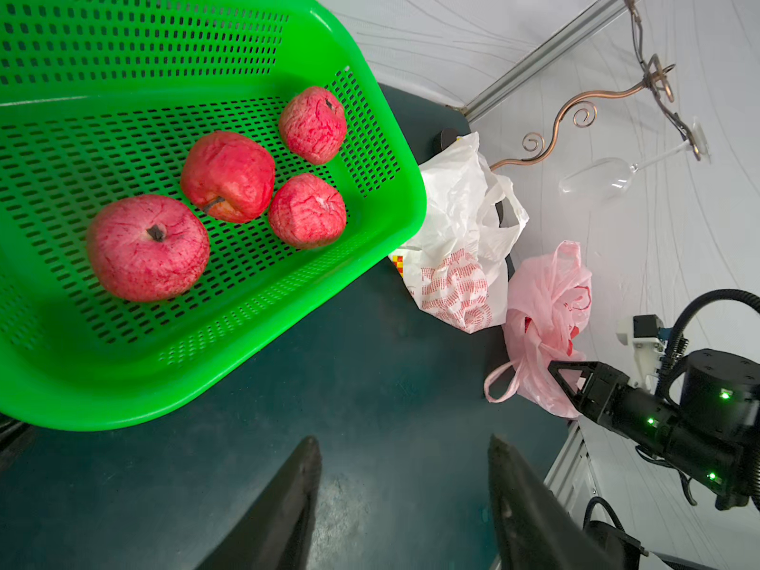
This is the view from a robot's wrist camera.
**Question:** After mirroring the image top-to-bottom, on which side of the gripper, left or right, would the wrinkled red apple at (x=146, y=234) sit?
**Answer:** left

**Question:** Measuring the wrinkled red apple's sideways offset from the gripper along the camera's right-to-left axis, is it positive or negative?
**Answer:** positive

